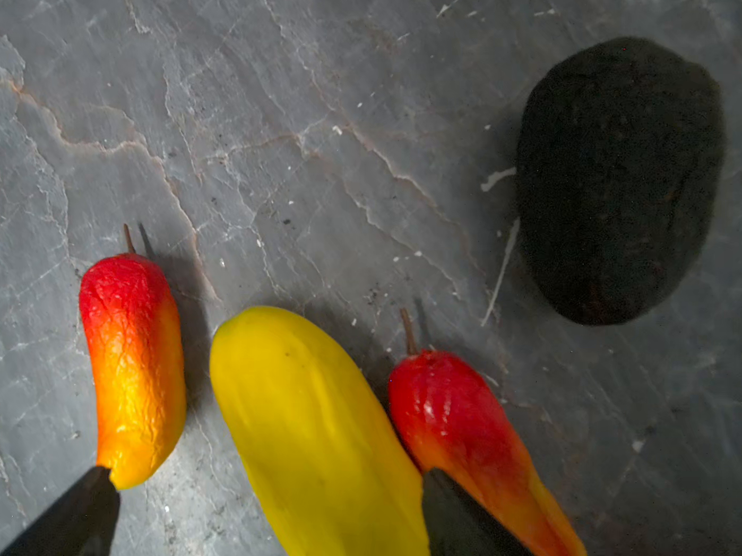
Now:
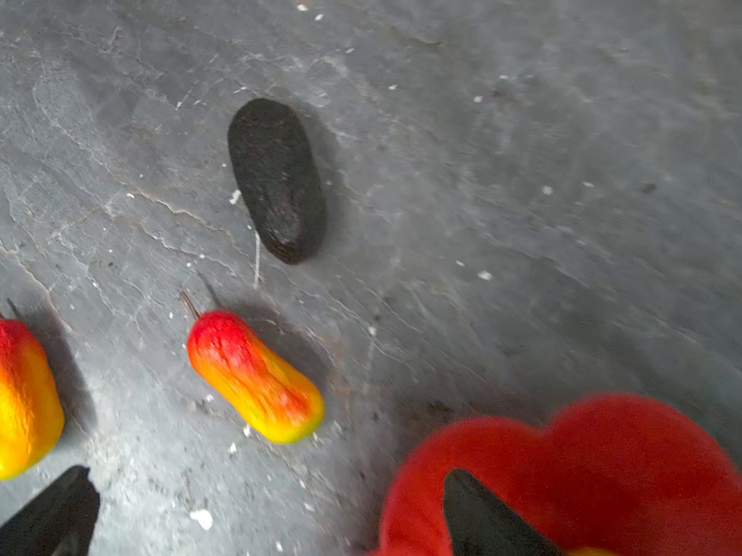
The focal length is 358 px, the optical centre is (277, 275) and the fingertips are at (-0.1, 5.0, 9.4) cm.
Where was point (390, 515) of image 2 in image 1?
out of view
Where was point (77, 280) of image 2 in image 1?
[236, 228]
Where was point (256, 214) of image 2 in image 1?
[558, 232]
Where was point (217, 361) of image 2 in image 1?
[442, 437]
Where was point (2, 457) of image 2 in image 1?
[119, 461]
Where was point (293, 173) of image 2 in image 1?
[687, 192]
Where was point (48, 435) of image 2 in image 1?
[171, 439]
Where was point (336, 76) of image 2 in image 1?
[709, 35]
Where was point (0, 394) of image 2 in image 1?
[129, 373]
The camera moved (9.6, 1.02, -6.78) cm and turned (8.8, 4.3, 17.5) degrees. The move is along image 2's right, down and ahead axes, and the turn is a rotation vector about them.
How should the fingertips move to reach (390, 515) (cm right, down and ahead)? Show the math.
In image 1: out of view, so can't triangulate
Estimated depth ≈ 15.6 cm
Right of the camera ≈ 5.0 cm
Down from the camera ≈ 9.8 cm
Offset = (right, down, depth) - fingertips = (5.0, 9.8, 15.6) - (-0.1, 5.0, 9.4) = (5.1, 4.8, 6.2) cm
Would closing now pinch that exact spot? no
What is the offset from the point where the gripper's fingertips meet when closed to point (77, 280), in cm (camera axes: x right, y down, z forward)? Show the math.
In image 1: (236, 228)
Lens distortion: small
Corrected for the turn = (236, 228) rotated by (-8.8, -4.3, -17.5) degrees = (205, 301)
Parallax in x = 205 - 77 = 128 px
Pixels from centre = 205 - 277 = -72 px
Depth = (focal length × move right - pixels from centre × move ahead) / parallax = (358 × 9.6 - (-72) × (-6.78)) / 128 = (3436.8 - 488.16) / 128 = 2948.64 / 128 = 23.0 cm
Right of the camera = (x - centre x) × depth / focal length = (77 - 277) × 23.0 / 358 = -12.8 cm
Down from the camera = (y - centre y) × depth / focal length = (280 - 275) × 23.0 / 358 = 0.3 cm
Offset = (right, down, depth) - fingertips = (-12.8, 0.3, 23.0) - (-0.1, 5.0, 9.4) = (-12.7, -4.7, 13.6) cm
Would closing now pinch that exact spot? no
